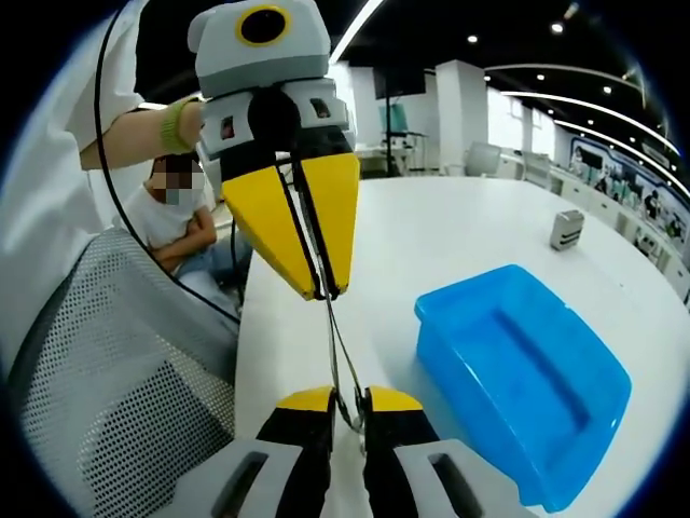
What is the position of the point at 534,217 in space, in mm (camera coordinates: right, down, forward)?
(452, -144, 403)

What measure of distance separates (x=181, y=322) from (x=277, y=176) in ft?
0.516

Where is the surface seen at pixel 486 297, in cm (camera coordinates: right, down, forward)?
(11.9, 1.8, 17.0)

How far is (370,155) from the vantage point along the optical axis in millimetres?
1890

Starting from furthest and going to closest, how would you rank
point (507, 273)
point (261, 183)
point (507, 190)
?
point (507, 190)
point (507, 273)
point (261, 183)

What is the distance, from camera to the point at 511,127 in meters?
3.321

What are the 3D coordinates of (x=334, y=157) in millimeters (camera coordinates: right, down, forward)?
(-5, -46, 79)

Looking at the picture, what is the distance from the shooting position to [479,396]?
9.4cm

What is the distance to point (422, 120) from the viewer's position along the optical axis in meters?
3.507

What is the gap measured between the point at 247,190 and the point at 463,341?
0.606ft

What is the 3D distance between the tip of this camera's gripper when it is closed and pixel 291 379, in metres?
0.062

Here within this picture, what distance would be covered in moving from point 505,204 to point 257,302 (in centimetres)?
59.9

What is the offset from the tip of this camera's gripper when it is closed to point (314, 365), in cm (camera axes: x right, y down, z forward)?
(-3.1, 0.9, 4.4)

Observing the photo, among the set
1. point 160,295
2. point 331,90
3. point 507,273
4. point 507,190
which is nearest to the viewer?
point 331,90

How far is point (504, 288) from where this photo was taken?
0.568 ft

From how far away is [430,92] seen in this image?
3172 millimetres

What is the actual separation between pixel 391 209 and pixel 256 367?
14.83 inches

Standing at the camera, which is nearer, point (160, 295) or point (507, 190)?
point (160, 295)

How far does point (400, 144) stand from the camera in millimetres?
2150

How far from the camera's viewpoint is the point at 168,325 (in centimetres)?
13.9

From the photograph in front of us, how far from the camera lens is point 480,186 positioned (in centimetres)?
62.1

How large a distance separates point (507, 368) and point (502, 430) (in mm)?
84

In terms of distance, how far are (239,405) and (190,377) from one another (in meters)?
0.047

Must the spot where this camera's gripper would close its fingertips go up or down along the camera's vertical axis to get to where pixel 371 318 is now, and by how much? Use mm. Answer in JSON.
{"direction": "up", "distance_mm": 23}

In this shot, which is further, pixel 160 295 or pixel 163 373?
pixel 160 295

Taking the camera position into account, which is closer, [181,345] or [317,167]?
[317,167]

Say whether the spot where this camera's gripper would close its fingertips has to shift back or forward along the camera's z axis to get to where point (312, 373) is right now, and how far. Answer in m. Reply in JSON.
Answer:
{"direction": "forward", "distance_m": 0.038}
